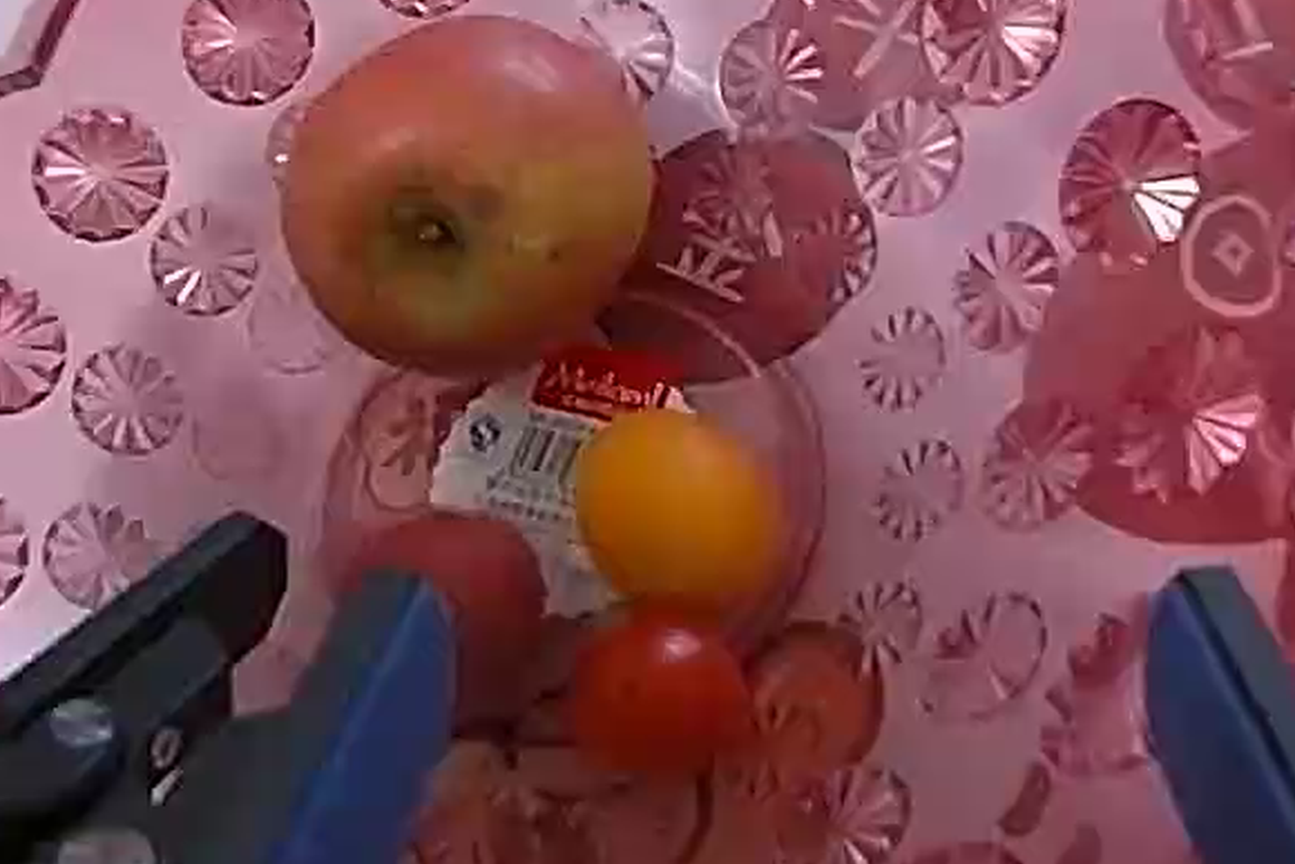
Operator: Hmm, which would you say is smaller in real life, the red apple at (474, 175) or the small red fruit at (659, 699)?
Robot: The small red fruit.
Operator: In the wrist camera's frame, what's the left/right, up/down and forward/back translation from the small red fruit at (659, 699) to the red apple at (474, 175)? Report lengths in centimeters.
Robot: Left: 3.2 cm, up: 8.1 cm, forward: 2.2 cm.
